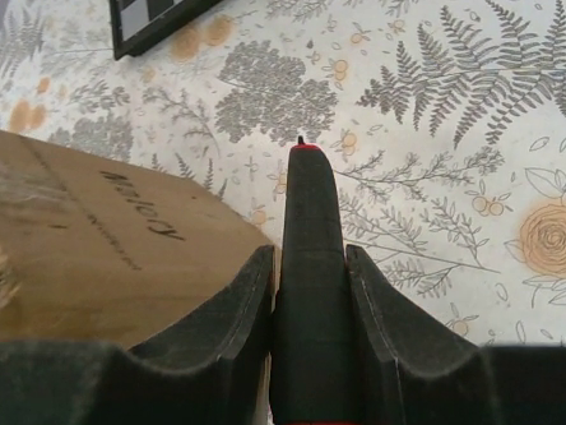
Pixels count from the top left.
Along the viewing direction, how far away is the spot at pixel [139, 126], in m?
Somewhere near 0.496 m.
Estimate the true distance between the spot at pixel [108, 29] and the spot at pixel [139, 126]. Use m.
Somewhere around 0.137 m.
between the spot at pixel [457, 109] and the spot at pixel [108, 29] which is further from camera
The spot at pixel [108, 29].
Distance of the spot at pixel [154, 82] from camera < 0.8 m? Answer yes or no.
Yes.
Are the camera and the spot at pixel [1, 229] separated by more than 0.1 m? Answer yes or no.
Yes.
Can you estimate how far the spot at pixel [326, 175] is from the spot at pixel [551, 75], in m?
Roughly 0.202 m.
